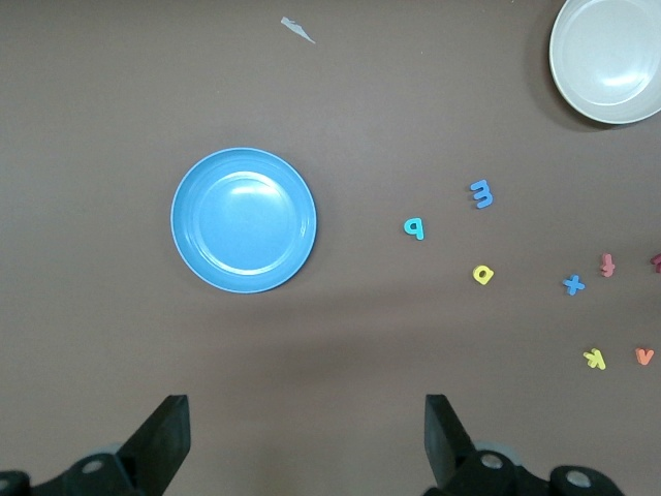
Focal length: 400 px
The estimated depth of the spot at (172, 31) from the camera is 0.54 m.
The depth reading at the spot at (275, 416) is 0.60 m.
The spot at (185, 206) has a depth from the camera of 0.55 m.
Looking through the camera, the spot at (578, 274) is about 0.58 m away.
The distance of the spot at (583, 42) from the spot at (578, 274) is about 0.32 m.
